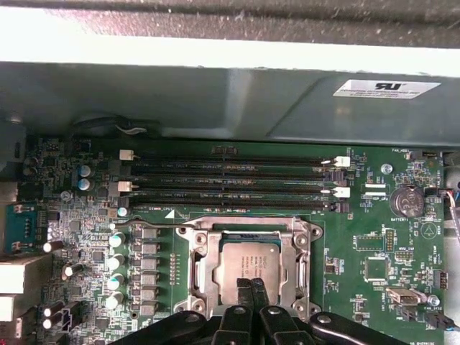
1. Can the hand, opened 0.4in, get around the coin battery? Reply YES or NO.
NO
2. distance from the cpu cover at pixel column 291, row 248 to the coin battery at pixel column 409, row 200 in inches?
3.6in
